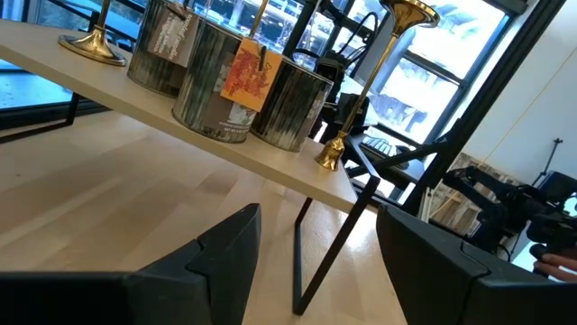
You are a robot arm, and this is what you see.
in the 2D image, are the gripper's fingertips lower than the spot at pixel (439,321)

No.

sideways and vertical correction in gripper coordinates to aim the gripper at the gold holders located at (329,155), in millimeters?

Right 36 mm, then down 55 mm.

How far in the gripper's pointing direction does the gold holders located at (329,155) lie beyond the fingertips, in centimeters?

Approx. 24.4 cm.

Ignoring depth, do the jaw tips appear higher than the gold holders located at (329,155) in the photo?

No.

